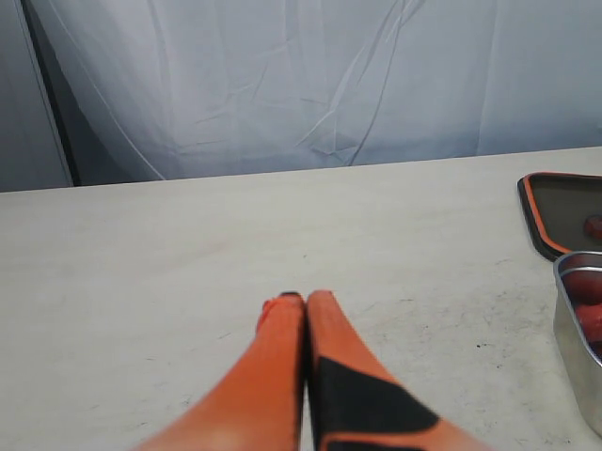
Q1. If you measured from the camera, would the point at 72,285 or the point at 534,377 be closer?
A1. the point at 534,377

Q2. How much more remote from the camera is the point at 167,35 than the point at 139,231? Roughly is fine.
A2. 9 cm

Q3. Work out how far the point at 206,260 is from the camera's viewpoint. Roughly is fine.
A3. 49 cm

Q4. What distance separates the point at 454,132 from the camera? Roughly is fine.
A4. 77 cm

Q5. How far does the point at 468,302 lie from the point of view of this shot? Roughly is fine.
A5. 42 cm

